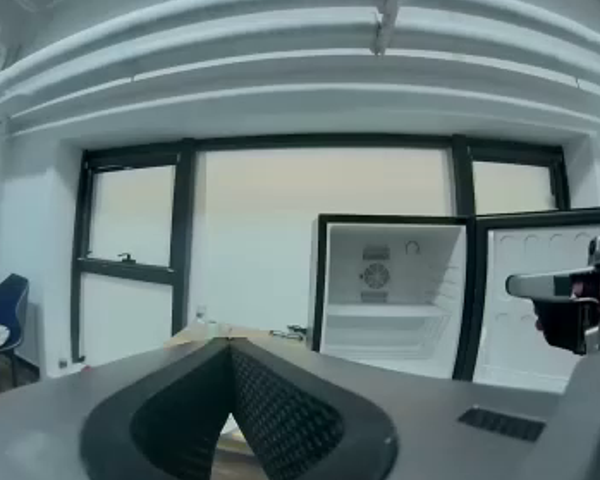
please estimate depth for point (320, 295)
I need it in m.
0.684 metres
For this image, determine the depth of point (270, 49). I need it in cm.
97.2 centimetres
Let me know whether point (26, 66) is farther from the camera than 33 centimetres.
yes
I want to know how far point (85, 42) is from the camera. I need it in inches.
26.6 inches
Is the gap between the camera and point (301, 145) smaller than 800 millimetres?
no
